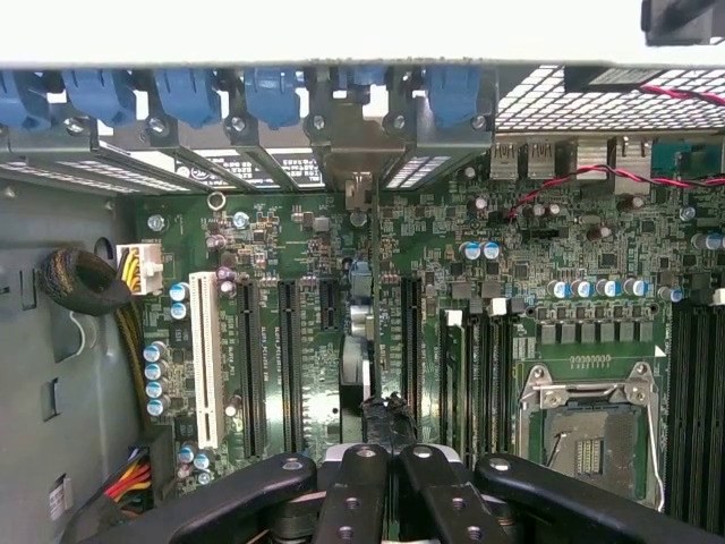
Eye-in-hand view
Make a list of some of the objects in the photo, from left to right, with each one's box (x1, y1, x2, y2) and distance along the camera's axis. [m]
1. blue plastic clip: [62, 69, 136, 127], 0.099 m
2. white power connector: [116, 244, 163, 296], 0.205 m
3. blue and silver capacitor: [143, 341, 167, 363], 0.218 m
4. blue and silver capacitor: [145, 377, 169, 399], 0.219 m
5. blue and silver capacitor: [146, 396, 170, 417], 0.219 m
6. blue plastic clip: [154, 68, 221, 128], 0.099 m
7. blue and silver capacitor: [169, 282, 190, 303], 0.216 m
8. blue and silver capacitor: [170, 303, 189, 321], 0.217 m
9. white PCI slot: [189, 272, 224, 449], 0.214 m
10. black PCIe slot: [237, 280, 266, 457], 0.226 m
11. blue plastic clip: [244, 68, 300, 129], 0.101 m
12. black PCIe slot: [278, 281, 305, 452], 0.224 m
13. black RAM slot: [319, 279, 340, 332], 0.223 m
14. black PCIe slot: [401, 278, 424, 425], 0.225 m
15. blue plastic clip: [425, 66, 483, 128], 0.101 m
16. blue and silver capacitor: [460, 241, 481, 261], 0.225 m
17. blue and silver capacitor: [483, 241, 501, 261], 0.223 m
18. blue and silver capacitor: [658, 287, 684, 303], 0.228 m
19. black RAM slot: [665, 301, 725, 535], 0.240 m

